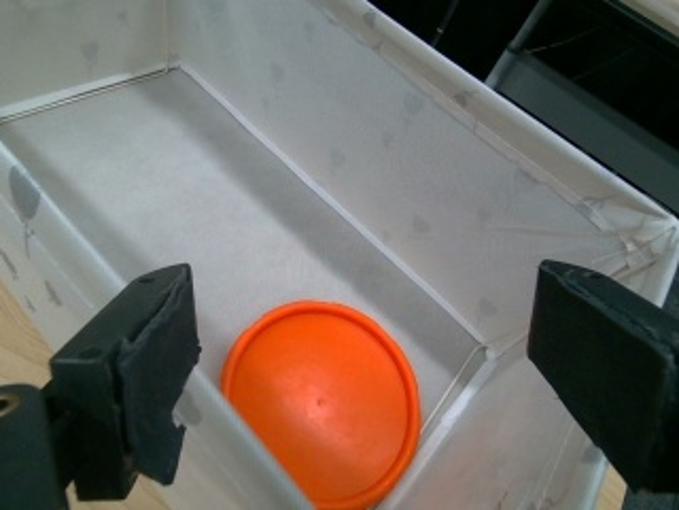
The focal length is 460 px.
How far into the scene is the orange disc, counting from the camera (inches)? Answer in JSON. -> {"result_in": 13.1}
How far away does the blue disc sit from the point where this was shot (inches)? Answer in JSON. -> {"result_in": null}
